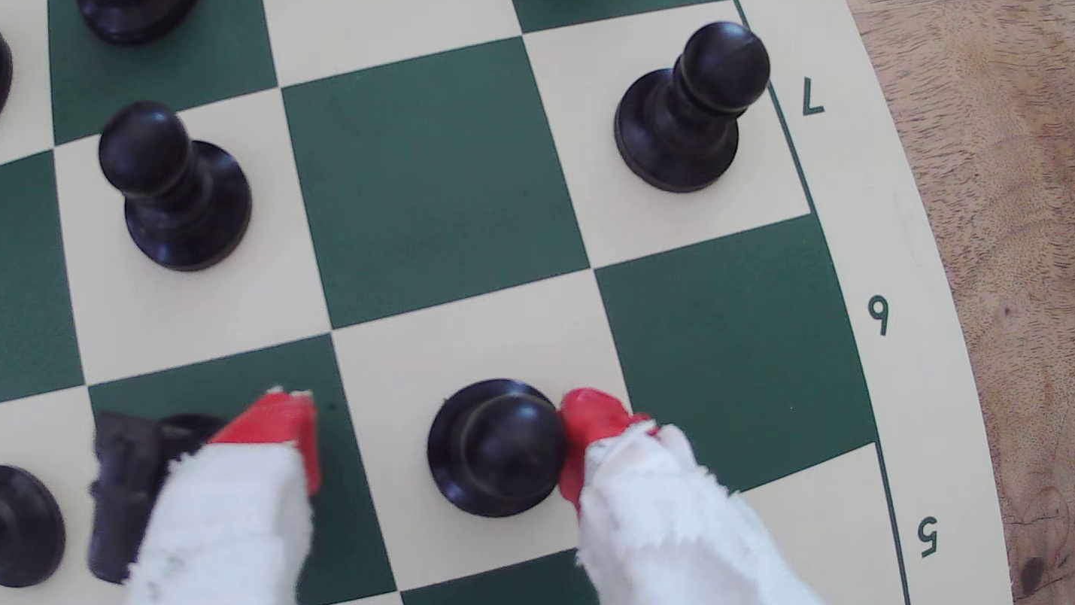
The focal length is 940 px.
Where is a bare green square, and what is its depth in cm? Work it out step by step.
Location: (434, 195)
Opposite edges: (306, 209), (555, 151)
Span in the image = √((555 - 306)² + (209 - 151)²) = 256 px
Real span ≈ 3.7 cm
Depth = focal length · real span / span in the image = 940 · 3.7 / 256 = 13.6 cm
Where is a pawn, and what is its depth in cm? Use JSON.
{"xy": [499, 444], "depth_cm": 10.3}
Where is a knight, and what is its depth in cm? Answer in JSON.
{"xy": [124, 491], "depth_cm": 9.7}
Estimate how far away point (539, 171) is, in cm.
13.4
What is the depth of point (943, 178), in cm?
14.1
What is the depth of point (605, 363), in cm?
12.8
